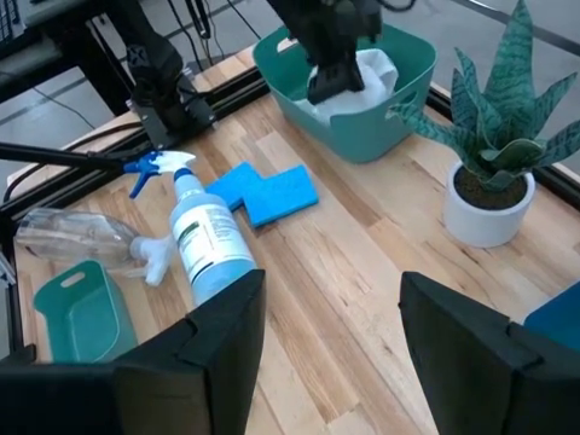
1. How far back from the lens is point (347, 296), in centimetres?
49.5 cm.
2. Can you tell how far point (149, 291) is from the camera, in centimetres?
56.9 cm.
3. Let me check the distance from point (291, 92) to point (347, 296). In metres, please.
0.419 m.
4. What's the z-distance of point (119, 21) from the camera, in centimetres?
57.8 cm.
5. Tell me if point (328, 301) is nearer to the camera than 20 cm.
Nope.
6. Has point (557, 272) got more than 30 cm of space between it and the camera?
Yep.
